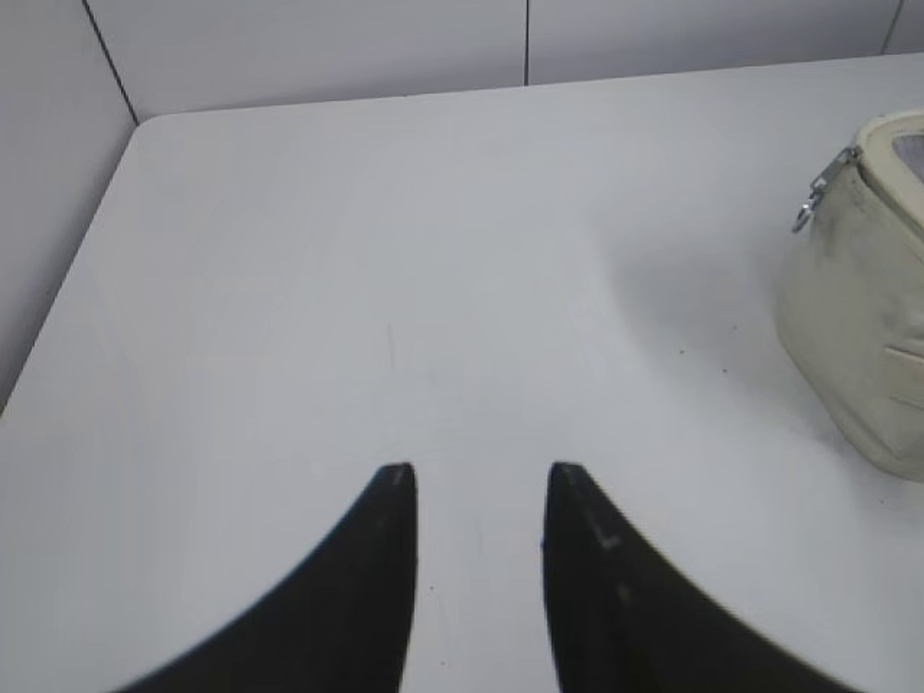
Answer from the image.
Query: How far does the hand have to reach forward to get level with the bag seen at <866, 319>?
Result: 0.239 meters
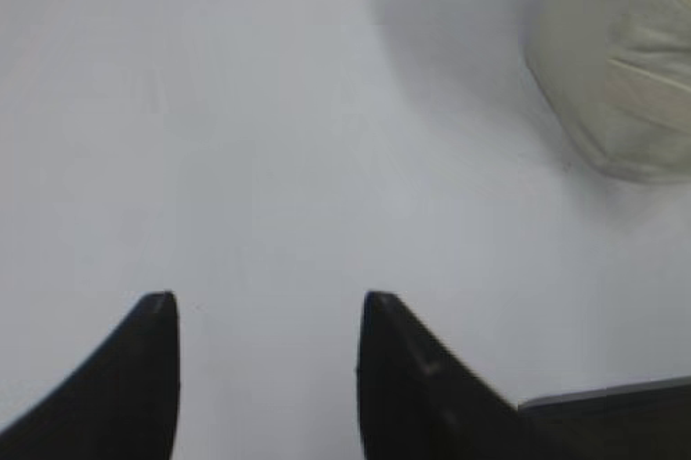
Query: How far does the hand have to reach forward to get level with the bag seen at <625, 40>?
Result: 0.250 meters
